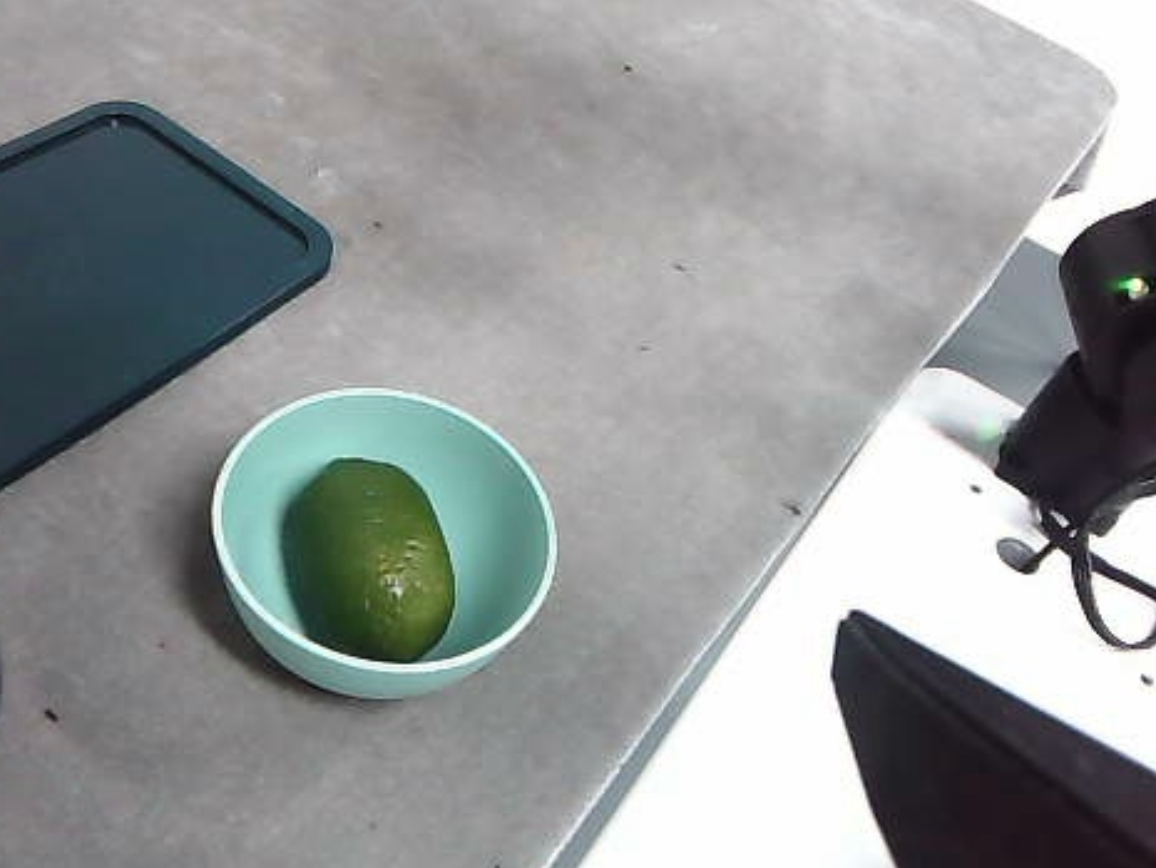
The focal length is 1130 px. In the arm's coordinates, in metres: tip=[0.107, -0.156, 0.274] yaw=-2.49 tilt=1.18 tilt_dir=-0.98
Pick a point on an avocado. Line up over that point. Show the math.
Avocado: pixel (369, 558)
Spot straight below the gripper: below the image
Offset right in the image ≈ 0.012 m
Offset up in the image ≈ 0.171 m
Image right, in the arm's axes = (cos(yaw), sin(yaw)) = (cos(-2.49), sin(-2.49)) = (-0.795, -0.606)
Image up, in the arm's axes = (-sin(yaw), cos(yaw)) = (0.606, -0.795)
Move = offset right × image right + offset up × image up = 0.012 × (-0.795, -0.606) + 0.171 × (0.606, -0.795) = (0.094, -0.143) m
Goal = tip + move = (0.107, -0.156) + (0.094, -0.143) = (0.201, -0.299) m
Length of the move = √(0.094² + (-0.143)²) = 0.171 m
Lined up already (within 0.02 m)? 0.171 ≥ 0.02, so no
